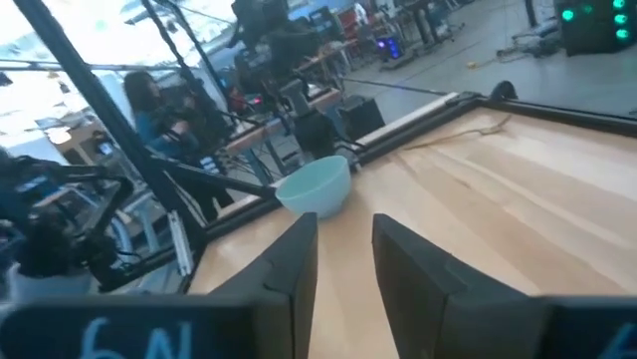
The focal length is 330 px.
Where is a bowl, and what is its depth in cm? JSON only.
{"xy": [302, 199], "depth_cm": 56.3}
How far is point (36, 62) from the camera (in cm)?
353.5
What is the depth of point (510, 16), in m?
4.158
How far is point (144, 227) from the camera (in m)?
2.553
